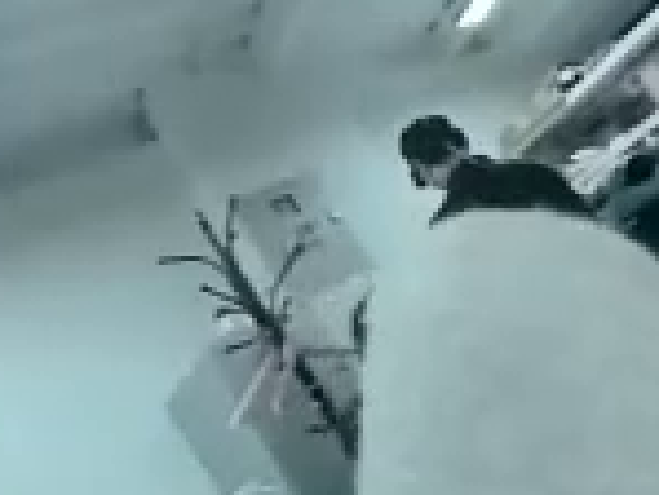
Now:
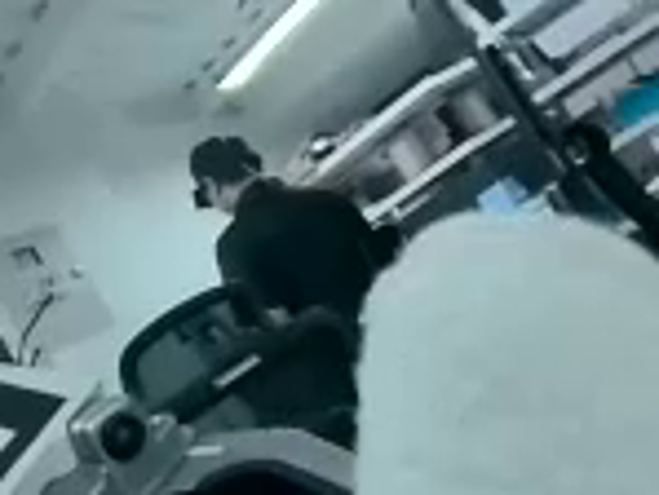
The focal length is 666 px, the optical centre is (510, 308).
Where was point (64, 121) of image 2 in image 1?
[312, 73]
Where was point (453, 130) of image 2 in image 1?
out of view
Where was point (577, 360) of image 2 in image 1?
moved
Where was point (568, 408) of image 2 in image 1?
moved
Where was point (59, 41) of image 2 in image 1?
out of view
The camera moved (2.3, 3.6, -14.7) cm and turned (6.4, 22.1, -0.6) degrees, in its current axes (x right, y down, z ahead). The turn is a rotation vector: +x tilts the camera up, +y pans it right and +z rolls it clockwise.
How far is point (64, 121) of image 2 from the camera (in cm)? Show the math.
Same point in image 1: (312, 73)
Lens distortion: too large to triangulate
Estimated depth ≈ 315.0 cm
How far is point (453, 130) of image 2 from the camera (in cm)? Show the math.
Same point in image 1: out of view, so can't triangulate
Estimated depth ≈ 394.9 cm
